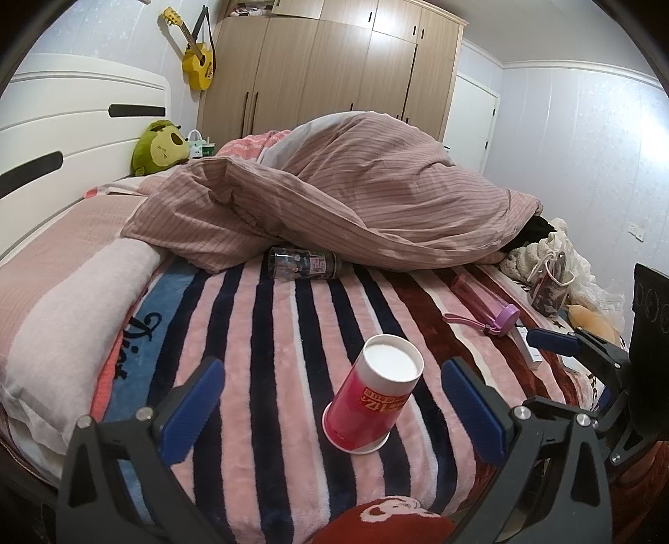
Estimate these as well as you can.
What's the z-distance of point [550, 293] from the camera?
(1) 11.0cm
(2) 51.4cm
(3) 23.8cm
2
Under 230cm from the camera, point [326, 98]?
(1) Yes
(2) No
1
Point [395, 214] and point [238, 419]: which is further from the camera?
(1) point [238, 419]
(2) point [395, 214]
2
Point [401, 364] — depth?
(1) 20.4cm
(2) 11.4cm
1
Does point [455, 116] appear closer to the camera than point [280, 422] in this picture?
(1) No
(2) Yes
1
